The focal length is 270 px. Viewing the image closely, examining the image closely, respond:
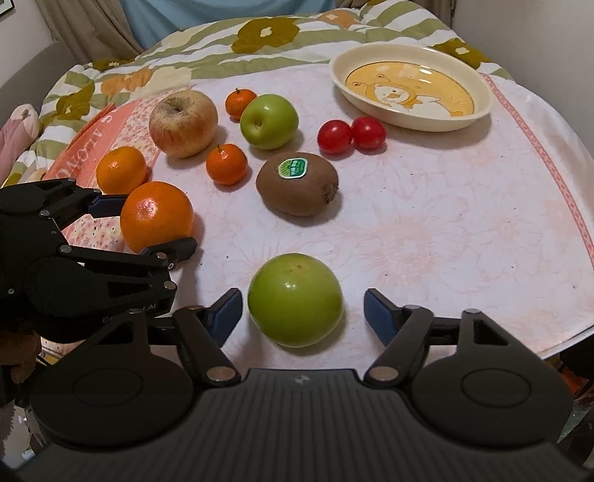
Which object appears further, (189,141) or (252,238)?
(189,141)

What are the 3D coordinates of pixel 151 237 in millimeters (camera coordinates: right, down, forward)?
(-108, 7, 181)

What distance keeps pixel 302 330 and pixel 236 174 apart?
6.09 inches

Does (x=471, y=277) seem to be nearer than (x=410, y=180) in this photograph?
Yes

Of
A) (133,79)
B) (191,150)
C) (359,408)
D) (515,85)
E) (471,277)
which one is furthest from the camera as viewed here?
(133,79)

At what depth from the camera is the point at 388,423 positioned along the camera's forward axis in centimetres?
4.1

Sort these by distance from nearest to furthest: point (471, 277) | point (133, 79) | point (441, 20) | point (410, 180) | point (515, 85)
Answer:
1. point (471, 277)
2. point (410, 180)
3. point (515, 85)
4. point (133, 79)
5. point (441, 20)

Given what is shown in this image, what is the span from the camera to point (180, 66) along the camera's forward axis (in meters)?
0.812

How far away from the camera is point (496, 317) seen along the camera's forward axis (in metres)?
0.152

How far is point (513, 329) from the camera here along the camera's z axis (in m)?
0.144

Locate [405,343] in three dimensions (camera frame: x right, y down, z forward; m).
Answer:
(0.030, 0.033, 0.070)

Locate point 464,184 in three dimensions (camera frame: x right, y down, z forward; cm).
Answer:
(14.7, -4.0, 21.6)

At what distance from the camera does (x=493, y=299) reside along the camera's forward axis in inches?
6.26

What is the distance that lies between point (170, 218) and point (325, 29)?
86.2 cm

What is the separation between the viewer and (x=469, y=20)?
2.799 ft

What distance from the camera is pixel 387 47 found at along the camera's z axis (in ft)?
1.044

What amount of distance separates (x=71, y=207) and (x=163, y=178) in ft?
0.414

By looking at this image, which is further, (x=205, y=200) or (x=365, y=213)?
(x=205, y=200)

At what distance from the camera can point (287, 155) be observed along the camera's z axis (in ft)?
0.666

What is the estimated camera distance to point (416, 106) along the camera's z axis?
10.65 inches

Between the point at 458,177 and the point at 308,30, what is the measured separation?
2.647 ft

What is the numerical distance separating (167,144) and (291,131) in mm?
120

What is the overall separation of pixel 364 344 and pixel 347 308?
2.7cm
